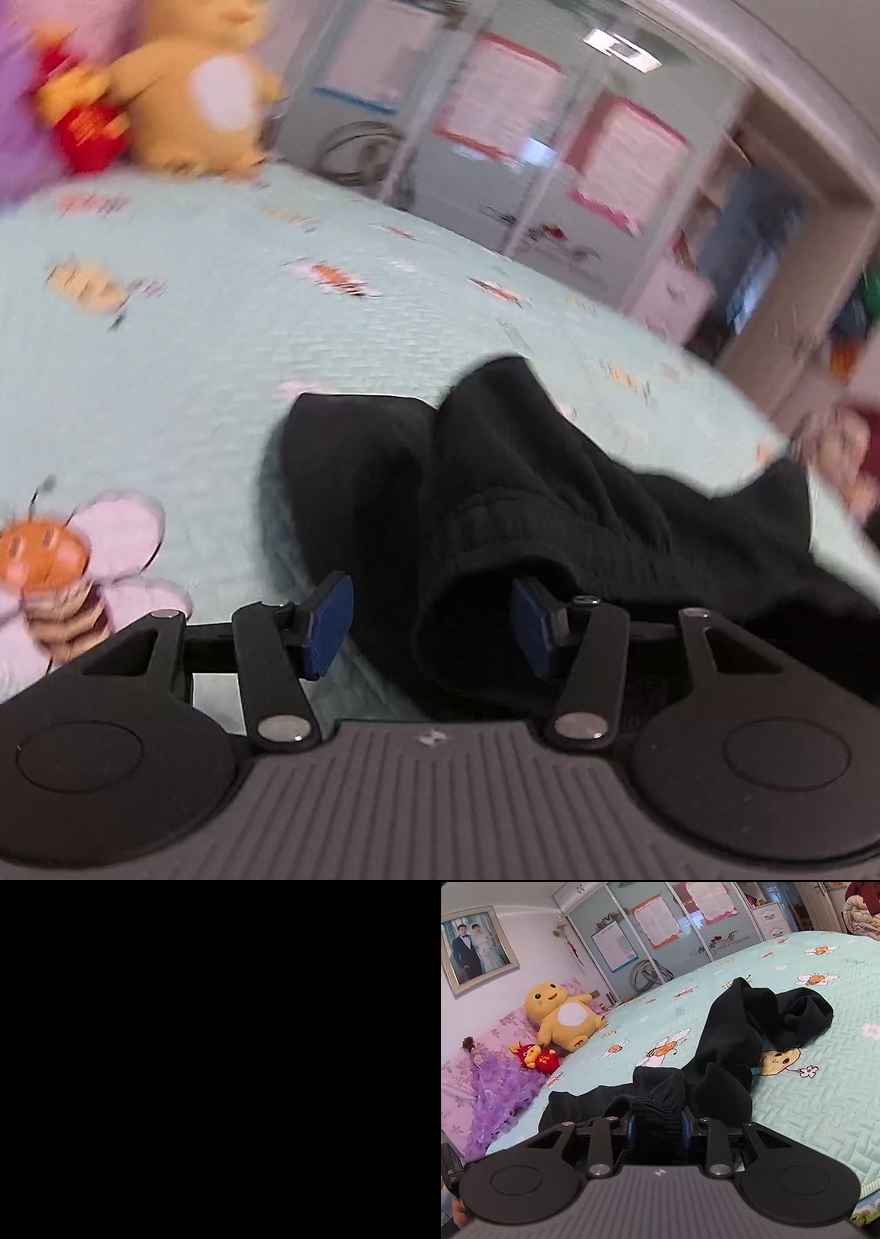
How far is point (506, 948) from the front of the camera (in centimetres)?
120.8

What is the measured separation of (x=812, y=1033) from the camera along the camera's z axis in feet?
0.893

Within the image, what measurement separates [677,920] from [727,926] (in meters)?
0.571

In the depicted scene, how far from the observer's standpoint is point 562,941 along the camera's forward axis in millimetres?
1919

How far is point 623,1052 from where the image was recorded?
71.8 cm

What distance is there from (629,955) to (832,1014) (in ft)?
8.058

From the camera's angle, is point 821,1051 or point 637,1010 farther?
point 637,1010

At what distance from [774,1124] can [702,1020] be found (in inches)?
16.93

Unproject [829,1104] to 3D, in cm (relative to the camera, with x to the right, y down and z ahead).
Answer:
(20.3, 5.2, 18.1)

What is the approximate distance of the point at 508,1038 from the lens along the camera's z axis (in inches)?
40.94

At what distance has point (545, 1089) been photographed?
0.870 metres

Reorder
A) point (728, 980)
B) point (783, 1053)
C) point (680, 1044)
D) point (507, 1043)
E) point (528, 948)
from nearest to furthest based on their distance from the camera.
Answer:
point (783, 1053)
point (680, 1044)
point (728, 980)
point (507, 1043)
point (528, 948)

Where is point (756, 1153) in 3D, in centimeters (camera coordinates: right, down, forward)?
(3.4, 3.3, 6.2)

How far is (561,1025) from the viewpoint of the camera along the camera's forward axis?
1.203 m

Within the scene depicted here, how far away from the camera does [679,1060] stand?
0.470m

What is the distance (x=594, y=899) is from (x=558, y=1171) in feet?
9.506

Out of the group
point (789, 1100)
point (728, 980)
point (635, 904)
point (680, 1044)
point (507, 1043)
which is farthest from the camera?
point (635, 904)

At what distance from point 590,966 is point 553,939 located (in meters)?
0.631

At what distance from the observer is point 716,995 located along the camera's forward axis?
721mm

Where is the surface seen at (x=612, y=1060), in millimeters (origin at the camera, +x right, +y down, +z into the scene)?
(-177, -5, 707)

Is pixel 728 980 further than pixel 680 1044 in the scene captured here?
Yes

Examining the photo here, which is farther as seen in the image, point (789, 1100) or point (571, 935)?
point (571, 935)

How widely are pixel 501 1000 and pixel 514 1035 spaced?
0.402 metres
